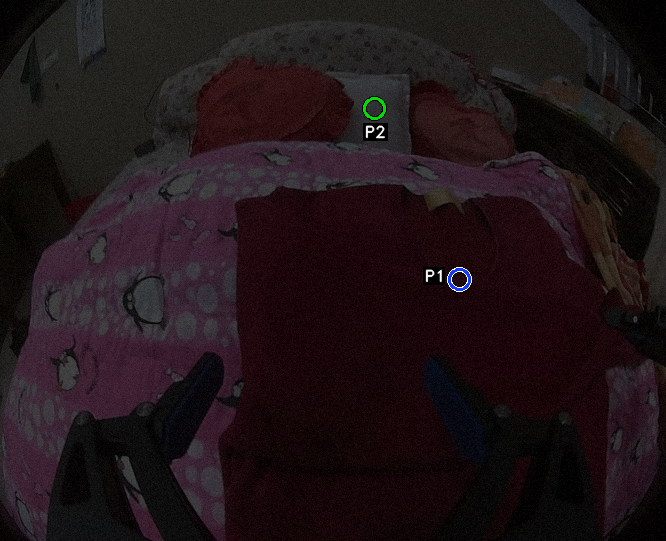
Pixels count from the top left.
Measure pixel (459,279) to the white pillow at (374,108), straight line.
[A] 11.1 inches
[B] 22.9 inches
[B] 22.9 inches
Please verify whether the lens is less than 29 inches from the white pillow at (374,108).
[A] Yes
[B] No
[A] Yes
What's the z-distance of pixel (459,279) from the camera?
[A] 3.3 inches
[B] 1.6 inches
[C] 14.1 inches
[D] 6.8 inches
[D] 6.8 inches
